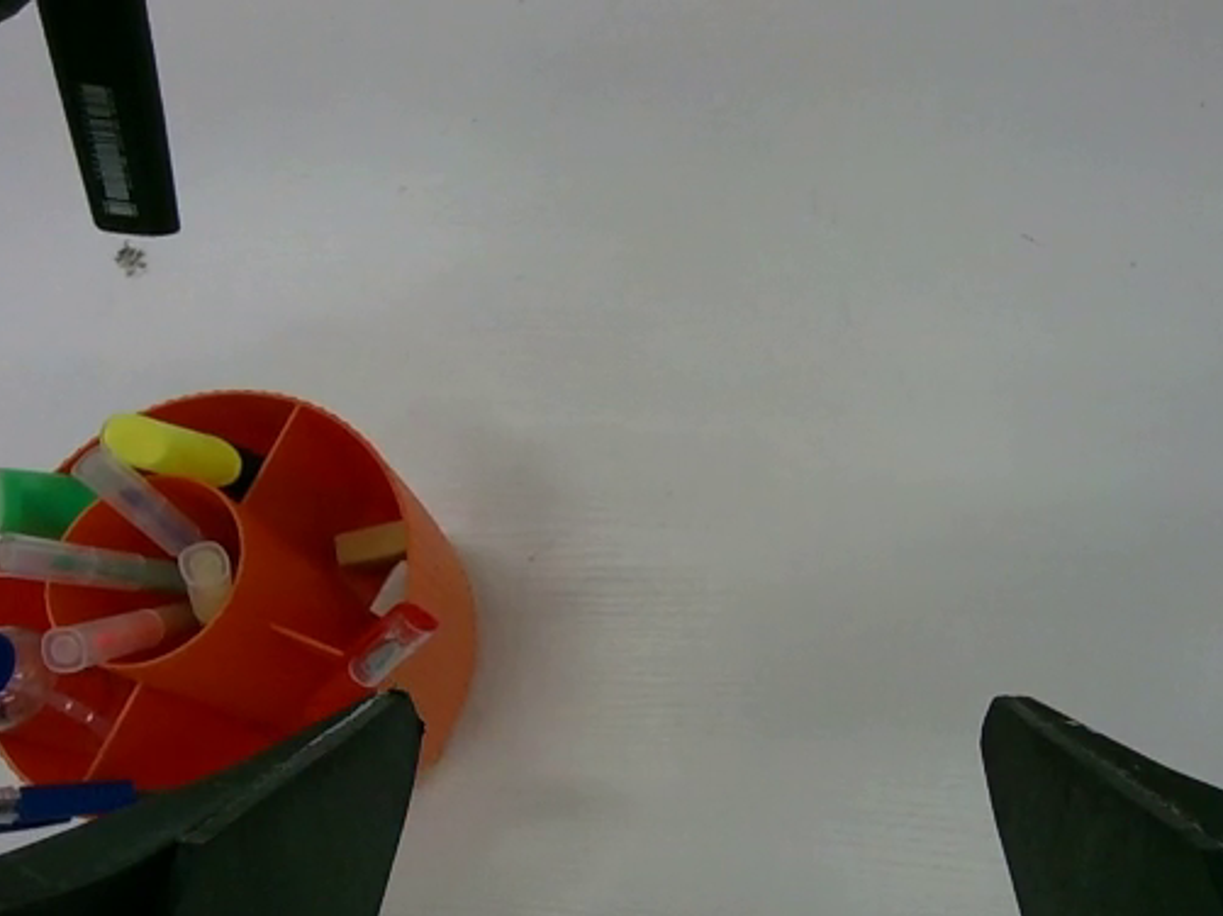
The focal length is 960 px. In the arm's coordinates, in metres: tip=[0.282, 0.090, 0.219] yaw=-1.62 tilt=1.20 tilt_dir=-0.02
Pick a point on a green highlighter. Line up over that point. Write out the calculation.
Green highlighter: pixel (32, 500)
Spot straight below the gripper: (747, 837)
Gap right in the image ≈ -0.227 m
Gap up in the image ≈ 0.098 m
Image right, in the arm's axes = (cos(yaw), sin(yaw)) = (cos(-1.62), sin(-1.62)) = (-0.049, -0.999)
Image up, in the arm's axes = (-sin(yaw), cos(yaw)) = (0.999, -0.049)
Move = gap right × image right + gap up × image up = -0.227 × (-0.049, -0.999) + 0.098 × (0.999, -0.049) = (0.109, 0.222) m
Target = tip + move = (0.282, 0.090) + (0.109, 0.222) = (0.391, 0.312) m
Distance to move = √(0.109² + 0.222²) = 0.247 m
Lined up before the move (within 0.02 m)? 0.247 ≥ 0.02, so no
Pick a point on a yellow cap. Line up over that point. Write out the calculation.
Yellow cap: pixel (162, 449)
Spot straight below the gripper: (747, 837)
Gap right in the image ≈ -0.169 m
Gap up in the image ≈ 0.103 m
Image right, in the arm's axes = (cos(yaw), sin(yaw)) = (cos(-1.62), sin(-1.62)) = (-0.049, -0.999)
Image up, in the arm's axes = (-sin(yaw), cos(yaw)) = (0.999, -0.049)
Move = gap right × image right + gap up × image up = -0.169 × (-0.049, -0.999) + 0.103 × (0.999, -0.049) = (0.111, 0.164) m
Target = tip + move = (0.282, 0.090) + (0.111, 0.164) = (0.393, 0.254) m
Distance to move = √(0.111² + 0.164²) = 0.198 m
Lined up before the move (within 0.02 m)? 0.198 ≥ 0.02, so no
